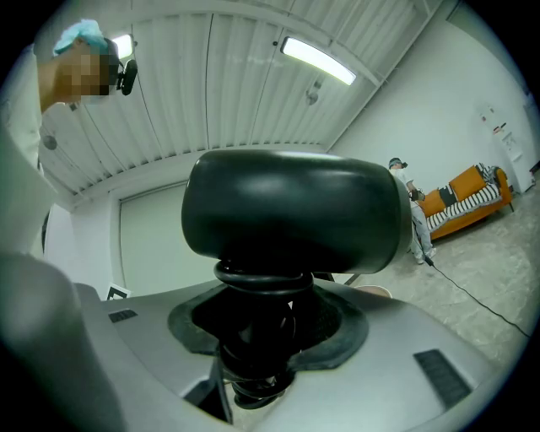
Of the pair the spot at (233, 104) and the spot at (315, 122), the one farther out is the spot at (315, 122).
Measured from the camera, the spot at (227, 101) is 1.32 metres away.
The spot at (359, 142) has a depth from the camera of 2.23 metres.
